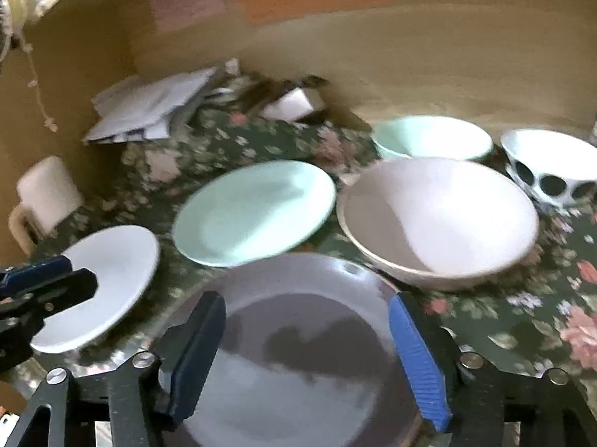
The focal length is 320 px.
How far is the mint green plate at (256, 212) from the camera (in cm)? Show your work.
Physical size: about 18.7 cm
Opposite edges: (172, 235), (335, 190)
Apparent size = sqrt((335 - 172)^2 + (235 - 190)^2) = 169 px
Depth = focal length * physical size / apparent size = 320 * 18.7 / 169 = 35.4 cm
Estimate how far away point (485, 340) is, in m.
0.175
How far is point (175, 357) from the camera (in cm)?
7.3
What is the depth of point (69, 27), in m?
0.334
